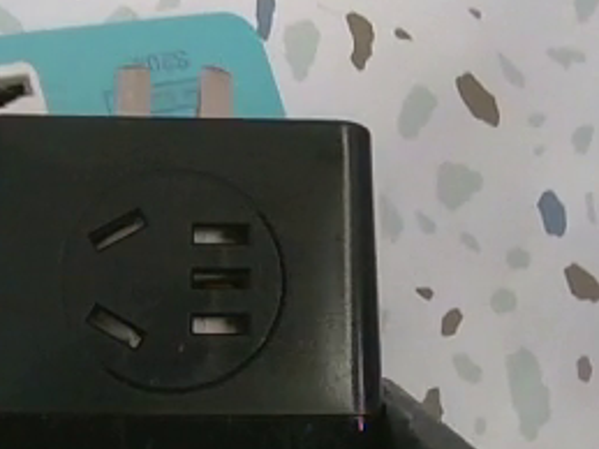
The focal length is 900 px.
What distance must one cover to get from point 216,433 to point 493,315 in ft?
0.597

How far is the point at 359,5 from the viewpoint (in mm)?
293

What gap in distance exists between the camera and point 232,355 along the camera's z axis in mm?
122

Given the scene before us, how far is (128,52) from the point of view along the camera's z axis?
0.213 meters

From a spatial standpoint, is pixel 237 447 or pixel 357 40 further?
pixel 357 40

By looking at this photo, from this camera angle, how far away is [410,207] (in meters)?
0.282

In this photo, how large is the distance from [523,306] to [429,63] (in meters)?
0.084

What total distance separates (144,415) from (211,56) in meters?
0.125

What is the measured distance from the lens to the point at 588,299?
1.013 feet

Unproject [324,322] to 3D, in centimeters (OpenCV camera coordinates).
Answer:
(0.3, 1.4, 12.5)

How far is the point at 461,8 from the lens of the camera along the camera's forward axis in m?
0.315

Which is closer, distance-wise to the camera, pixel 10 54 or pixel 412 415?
pixel 412 415

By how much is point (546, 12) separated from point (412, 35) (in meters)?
0.065

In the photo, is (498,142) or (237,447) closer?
(237,447)

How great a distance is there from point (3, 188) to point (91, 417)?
34 mm

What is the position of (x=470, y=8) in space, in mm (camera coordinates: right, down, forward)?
(58, -74, 317)

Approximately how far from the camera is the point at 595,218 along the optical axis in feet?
1.050

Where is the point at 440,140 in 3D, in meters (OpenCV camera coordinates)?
(0.045, -0.027, 0.295)

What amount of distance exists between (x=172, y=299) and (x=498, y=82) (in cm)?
21.8

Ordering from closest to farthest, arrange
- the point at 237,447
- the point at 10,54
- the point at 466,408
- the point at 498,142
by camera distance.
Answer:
the point at 237,447, the point at 10,54, the point at 466,408, the point at 498,142

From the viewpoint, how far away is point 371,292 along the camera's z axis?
12.9 cm

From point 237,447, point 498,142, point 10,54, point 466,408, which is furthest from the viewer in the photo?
point 498,142

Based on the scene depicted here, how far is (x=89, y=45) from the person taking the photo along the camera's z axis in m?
0.208
